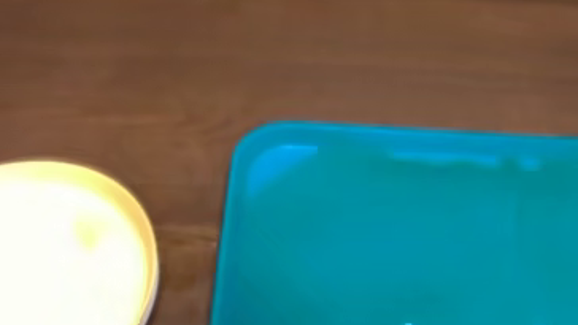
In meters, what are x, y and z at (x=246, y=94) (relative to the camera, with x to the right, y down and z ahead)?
(-0.038, -0.063, 0.497)

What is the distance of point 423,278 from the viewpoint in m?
0.361

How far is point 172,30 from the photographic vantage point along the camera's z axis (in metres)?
0.561

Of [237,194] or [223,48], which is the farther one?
[223,48]

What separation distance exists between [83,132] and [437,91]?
32.9 cm

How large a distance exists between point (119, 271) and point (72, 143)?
143 millimetres

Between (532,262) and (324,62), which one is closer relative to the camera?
(532,262)

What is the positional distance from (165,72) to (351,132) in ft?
0.633

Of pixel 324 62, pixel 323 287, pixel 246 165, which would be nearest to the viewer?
pixel 323 287

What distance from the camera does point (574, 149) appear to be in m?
0.448

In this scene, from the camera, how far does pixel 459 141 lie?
1.467ft

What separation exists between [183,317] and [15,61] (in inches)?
12.63

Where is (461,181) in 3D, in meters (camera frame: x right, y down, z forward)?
(0.147, 0.016, 0.427)

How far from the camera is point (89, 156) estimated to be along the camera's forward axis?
43.7 centimetres

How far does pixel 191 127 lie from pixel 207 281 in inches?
6.14

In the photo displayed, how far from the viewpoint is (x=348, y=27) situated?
0.583 meters

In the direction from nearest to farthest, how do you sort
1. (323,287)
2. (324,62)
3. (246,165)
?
(323,287)
(246,165)
(324,62)

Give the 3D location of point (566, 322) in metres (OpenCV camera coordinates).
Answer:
(0.196, 0.113, 0.338)

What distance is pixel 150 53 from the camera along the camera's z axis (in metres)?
0.534

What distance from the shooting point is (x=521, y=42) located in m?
0.582

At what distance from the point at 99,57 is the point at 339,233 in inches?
11.86

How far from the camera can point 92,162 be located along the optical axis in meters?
0.432
